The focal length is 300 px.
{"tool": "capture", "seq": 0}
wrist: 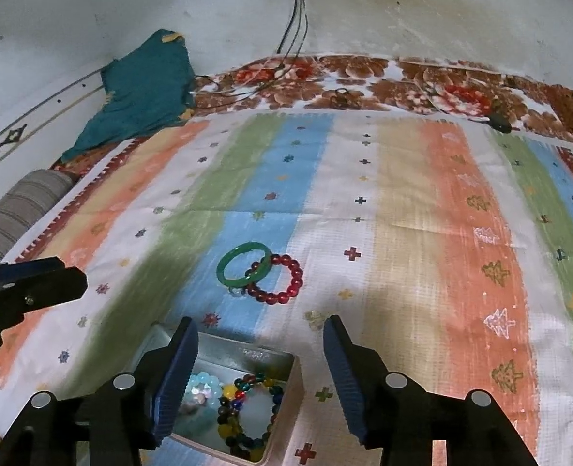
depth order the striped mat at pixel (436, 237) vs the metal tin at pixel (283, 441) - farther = striped mat
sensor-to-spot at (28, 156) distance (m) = 0.746
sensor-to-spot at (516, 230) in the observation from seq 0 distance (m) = 0.346
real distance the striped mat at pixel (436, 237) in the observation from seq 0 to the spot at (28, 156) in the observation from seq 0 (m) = 1.216
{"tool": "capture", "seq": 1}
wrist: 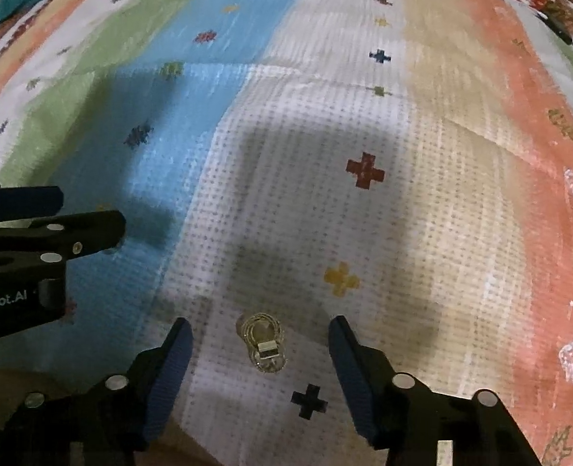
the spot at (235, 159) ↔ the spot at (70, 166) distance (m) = 0.123
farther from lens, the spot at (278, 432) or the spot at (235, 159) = spot at (235, 159)
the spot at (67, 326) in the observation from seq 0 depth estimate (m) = 0.322
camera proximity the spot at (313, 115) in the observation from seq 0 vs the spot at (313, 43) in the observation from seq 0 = spot at (313, 115) in the observation from seq 0
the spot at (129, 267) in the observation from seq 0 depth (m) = 0.398
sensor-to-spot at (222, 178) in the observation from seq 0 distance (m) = 0.540
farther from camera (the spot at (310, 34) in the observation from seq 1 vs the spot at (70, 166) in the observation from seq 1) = spot at (310, 34) in the observation from seq 1
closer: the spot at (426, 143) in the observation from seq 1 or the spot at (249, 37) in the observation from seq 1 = spot at (426, 143) in the observation from seq 1
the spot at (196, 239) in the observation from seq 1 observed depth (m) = 0.143
